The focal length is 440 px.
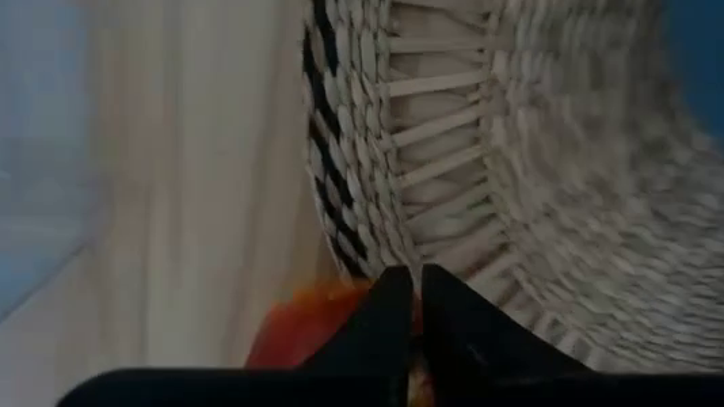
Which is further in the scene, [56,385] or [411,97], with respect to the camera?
[56,385]

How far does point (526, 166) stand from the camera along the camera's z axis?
0.16 metres

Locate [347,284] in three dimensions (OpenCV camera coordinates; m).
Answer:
(-0.005, 0.032, 0.173)

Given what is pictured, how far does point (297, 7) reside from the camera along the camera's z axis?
0.15 meters

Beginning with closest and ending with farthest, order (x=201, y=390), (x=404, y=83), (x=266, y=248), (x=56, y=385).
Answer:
(x=201, y=390)
(x=404, y=83)
(x=266, y=248)
(x=56, y=385)

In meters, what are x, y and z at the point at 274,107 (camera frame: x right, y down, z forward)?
(-0.031, -0.034, 0.160)

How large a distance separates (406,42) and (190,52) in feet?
0.24

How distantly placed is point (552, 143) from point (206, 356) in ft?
0.54

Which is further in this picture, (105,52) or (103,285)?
(103,285)

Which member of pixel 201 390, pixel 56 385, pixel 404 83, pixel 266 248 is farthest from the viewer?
pixel 56 385

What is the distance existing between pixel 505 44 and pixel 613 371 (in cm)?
14.3

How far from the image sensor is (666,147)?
0.15 meters

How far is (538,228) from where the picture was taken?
16.5 centimetres

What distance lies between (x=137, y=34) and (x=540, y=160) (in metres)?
0.15

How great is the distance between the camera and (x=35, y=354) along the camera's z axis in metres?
0.19

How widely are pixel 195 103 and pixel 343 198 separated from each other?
0.06 meters

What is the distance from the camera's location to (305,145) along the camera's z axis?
0.517ft

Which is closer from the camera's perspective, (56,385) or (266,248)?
(266,248)

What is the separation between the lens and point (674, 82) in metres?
0.15

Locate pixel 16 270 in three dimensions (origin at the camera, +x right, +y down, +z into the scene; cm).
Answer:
(-13.8, 2.7, 18.0)

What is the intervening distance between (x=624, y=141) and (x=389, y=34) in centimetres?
9.3

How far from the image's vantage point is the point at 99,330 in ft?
0.61

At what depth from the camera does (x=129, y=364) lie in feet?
0.63
